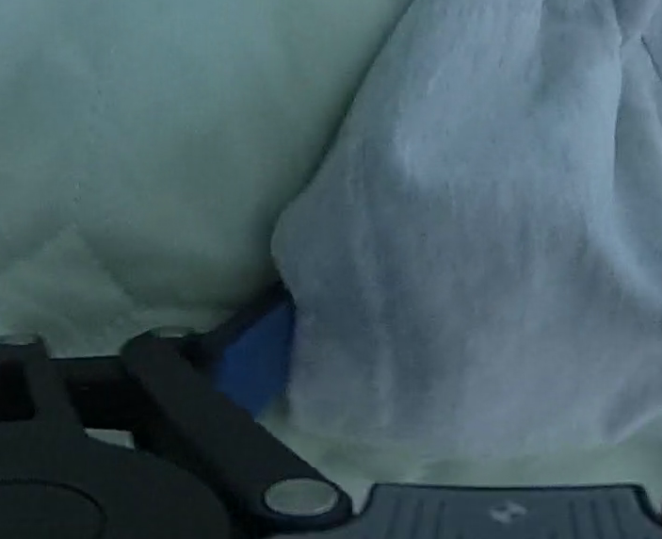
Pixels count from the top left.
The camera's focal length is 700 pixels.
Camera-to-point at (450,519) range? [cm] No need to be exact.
6

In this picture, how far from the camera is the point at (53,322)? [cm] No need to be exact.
13

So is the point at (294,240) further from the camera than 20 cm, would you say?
no

